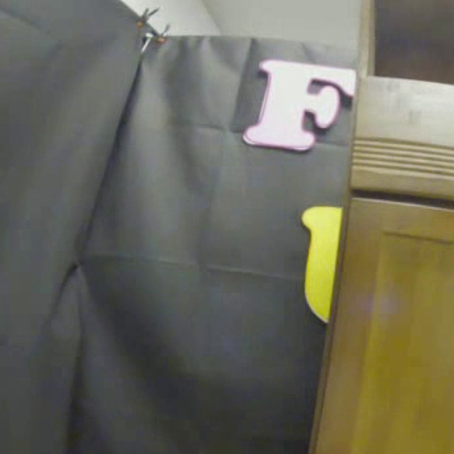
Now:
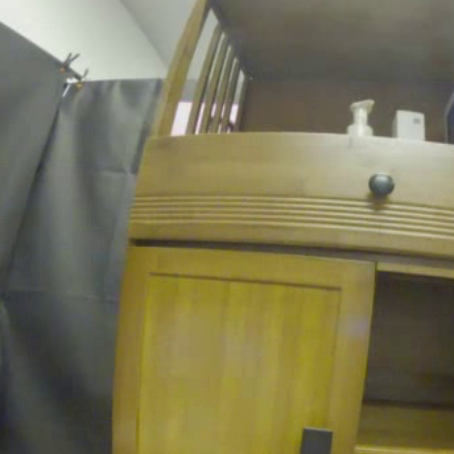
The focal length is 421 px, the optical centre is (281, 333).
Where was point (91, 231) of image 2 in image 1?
[188, 192]
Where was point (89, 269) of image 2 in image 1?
[187, 234]
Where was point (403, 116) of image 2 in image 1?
out of view
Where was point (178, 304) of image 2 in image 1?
[420, 270]
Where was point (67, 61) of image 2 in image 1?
[145, 15]
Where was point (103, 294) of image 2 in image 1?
[204, 262]
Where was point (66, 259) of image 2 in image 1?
[159, 222]
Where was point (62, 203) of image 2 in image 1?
[152, 162]
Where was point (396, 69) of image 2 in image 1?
out of view
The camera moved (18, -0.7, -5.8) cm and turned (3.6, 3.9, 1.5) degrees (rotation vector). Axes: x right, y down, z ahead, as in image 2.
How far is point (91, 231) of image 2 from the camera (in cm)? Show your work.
In image 1: (188, 192)
Lens distortion: too large to triangulate
Estimated depth ~ 86.3 cm
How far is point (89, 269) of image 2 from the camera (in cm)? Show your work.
In image 1: (187, 234)
Lens distortion: too large to triangulate
Estimated depth ~ 85.8 cm
